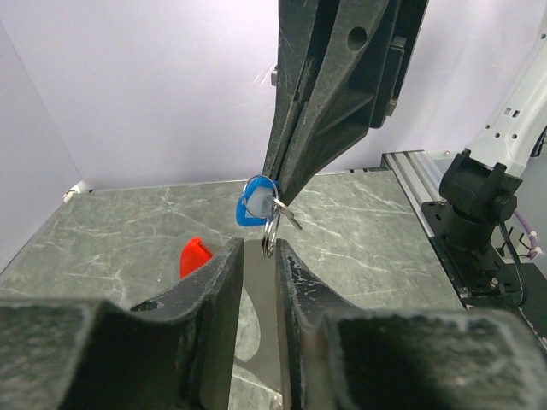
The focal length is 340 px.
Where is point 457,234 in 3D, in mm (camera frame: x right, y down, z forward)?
(274, 40, 492)

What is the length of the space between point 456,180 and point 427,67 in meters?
0.31

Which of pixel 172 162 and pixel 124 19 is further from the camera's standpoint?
pixel 172 162

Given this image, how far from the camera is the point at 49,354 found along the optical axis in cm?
3.2

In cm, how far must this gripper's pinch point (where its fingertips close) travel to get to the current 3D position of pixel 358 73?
9.9

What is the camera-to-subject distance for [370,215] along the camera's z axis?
23.54 inches

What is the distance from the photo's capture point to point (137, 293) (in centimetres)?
50.5

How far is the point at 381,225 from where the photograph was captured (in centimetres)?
57.5

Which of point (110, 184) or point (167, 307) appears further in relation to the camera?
point (110, 184)

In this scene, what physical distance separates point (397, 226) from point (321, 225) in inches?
5.07

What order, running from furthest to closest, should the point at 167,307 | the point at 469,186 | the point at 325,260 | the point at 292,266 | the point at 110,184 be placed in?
the point at 110,184 > the point at 325,260 > the point at 469,186 > the point at 292,266 > the point at 167,307

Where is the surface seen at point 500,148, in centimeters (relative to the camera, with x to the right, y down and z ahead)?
(27.9, -7.2, 40.5)

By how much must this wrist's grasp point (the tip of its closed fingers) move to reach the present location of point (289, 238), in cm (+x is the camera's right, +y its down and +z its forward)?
(2.7, 3.5, 42.1)

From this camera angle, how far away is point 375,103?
0.612ft

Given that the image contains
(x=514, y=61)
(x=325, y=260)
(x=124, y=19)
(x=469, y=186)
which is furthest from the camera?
(x=514, y=61)

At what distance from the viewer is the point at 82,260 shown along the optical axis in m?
0.57

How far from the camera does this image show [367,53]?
16.1 centimetres

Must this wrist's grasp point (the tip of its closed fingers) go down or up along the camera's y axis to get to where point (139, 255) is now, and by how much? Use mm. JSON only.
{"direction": "down", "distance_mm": 64}

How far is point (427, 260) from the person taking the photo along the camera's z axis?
50.4 cm

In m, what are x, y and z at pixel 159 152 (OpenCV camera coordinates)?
(-0.255, -0.123, 0.751)

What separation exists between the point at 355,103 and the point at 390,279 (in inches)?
14.60

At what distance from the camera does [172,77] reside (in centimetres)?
65.2

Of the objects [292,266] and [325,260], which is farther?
[325,260]

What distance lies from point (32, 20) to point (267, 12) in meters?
0.42

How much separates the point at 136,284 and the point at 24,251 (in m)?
0.27

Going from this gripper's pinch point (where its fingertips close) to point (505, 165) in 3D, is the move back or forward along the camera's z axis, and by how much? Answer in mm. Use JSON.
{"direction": "forward", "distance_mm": 252}

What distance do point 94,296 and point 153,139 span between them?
36.5 cm
